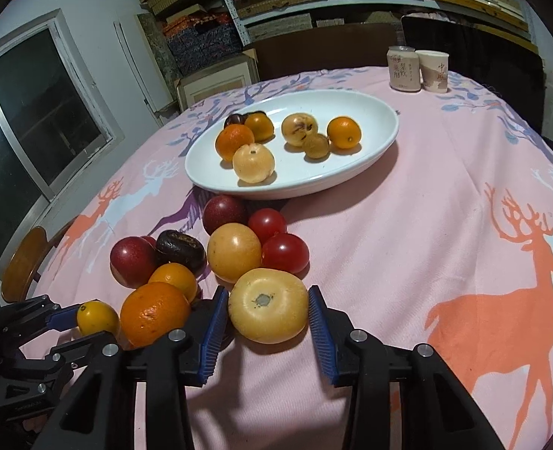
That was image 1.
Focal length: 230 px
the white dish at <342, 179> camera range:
0.176 m
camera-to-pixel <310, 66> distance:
1.086 m
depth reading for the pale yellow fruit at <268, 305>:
0.108 m
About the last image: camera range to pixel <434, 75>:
0.297 m
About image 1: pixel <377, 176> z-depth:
0.198 m
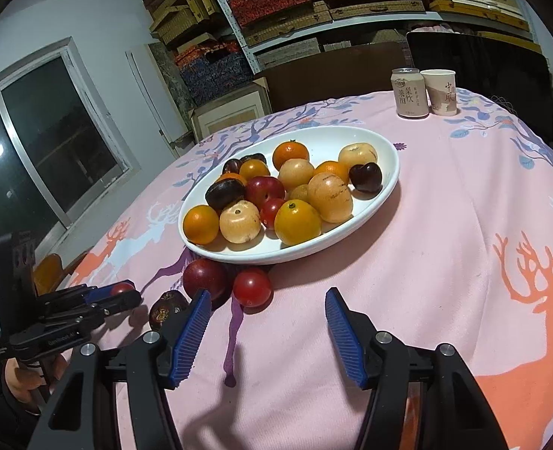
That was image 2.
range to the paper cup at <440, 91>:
0.280 m
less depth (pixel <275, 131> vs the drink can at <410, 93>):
the drink can at <410, 93>
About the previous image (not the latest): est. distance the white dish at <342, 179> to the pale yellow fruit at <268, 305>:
0.116 m
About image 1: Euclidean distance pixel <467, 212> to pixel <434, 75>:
0.360 m
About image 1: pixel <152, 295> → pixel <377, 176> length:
0.203 m
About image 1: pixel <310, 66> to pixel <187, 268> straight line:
1.341 m
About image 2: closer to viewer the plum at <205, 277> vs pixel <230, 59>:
the plum at <205, 277>
